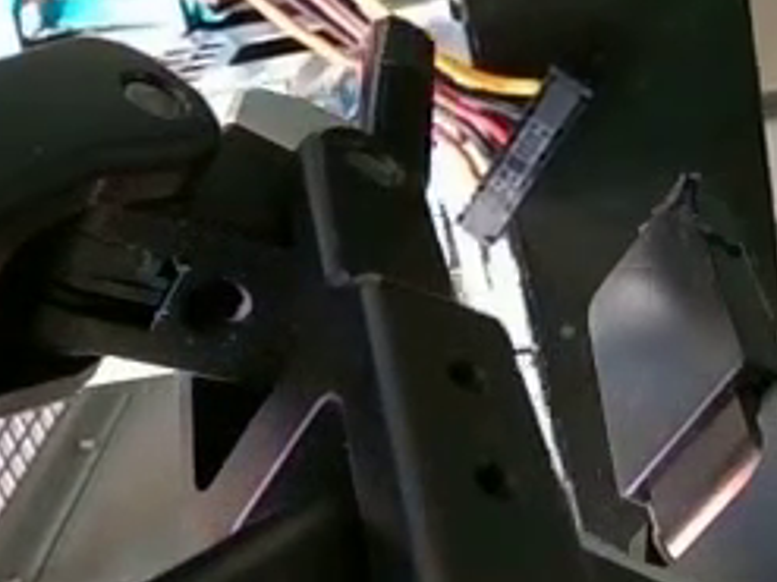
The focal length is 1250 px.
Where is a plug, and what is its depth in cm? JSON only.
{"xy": [511, 158], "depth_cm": 15.2}
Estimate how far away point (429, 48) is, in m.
0.139
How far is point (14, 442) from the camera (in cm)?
28.6
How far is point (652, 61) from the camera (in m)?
0.160
